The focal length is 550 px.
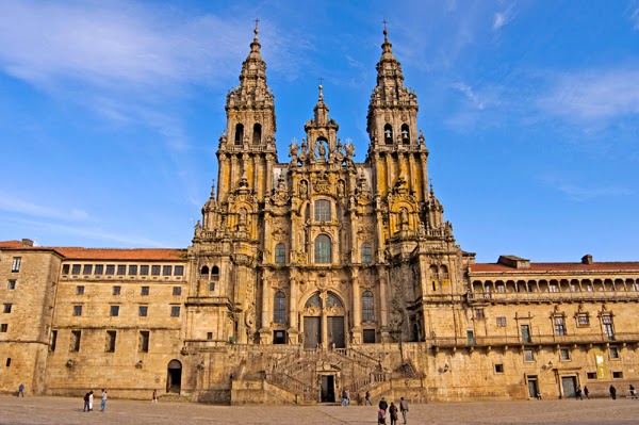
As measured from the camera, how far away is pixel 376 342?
184ft

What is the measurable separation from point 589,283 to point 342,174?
92.7 ft

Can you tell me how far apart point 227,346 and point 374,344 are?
1346 cm

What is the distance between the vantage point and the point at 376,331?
5659cm

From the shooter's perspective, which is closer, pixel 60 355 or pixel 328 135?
pixel 60 355

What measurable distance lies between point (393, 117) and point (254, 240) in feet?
74.8

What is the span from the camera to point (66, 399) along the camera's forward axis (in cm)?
4456

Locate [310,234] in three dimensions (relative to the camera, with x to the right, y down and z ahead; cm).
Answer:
(-100, 247, 6062)

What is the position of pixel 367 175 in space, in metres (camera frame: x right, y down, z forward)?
(5.76, -4.43, 65.31)

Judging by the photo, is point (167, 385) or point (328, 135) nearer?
point (167, 385)

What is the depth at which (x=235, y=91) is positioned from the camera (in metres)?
68.1

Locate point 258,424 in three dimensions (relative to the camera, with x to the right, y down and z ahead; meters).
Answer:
(-3.14, 10.87, 28.17)

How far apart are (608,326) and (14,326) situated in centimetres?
5530

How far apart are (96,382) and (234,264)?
1679cm

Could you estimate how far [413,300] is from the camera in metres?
56.7

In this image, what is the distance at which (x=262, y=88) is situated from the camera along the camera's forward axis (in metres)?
68.6

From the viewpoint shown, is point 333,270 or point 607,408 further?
point 333,270

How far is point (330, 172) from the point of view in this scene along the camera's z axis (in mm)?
63125

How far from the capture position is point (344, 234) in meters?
60.7

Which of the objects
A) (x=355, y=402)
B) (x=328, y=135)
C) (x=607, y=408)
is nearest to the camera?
(x=607, y=408)

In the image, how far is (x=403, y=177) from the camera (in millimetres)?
63125

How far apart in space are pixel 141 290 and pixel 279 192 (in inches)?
746

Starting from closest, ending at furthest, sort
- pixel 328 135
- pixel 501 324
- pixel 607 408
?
pixel 607 408
pixel 501 324
pixel 328 135
